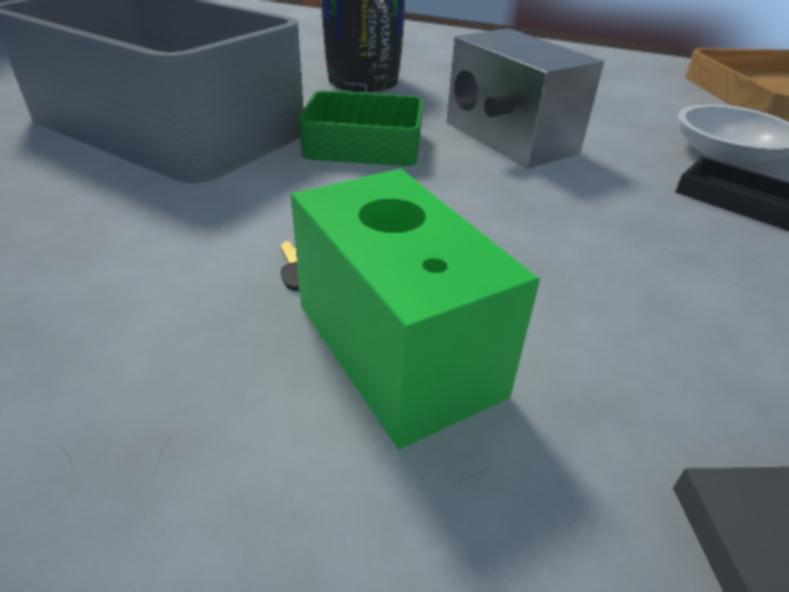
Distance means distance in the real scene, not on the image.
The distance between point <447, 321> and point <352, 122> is 28.9 cm.
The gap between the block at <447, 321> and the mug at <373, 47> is 22.9 cm.
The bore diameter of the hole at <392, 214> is 2.5 cm.
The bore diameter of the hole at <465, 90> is 2.8 cm.
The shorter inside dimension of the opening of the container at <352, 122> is 5.8 cm.
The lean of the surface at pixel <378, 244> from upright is 90°.
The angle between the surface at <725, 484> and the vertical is 90°.
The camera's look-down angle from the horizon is 39°.
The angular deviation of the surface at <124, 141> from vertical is 0°.
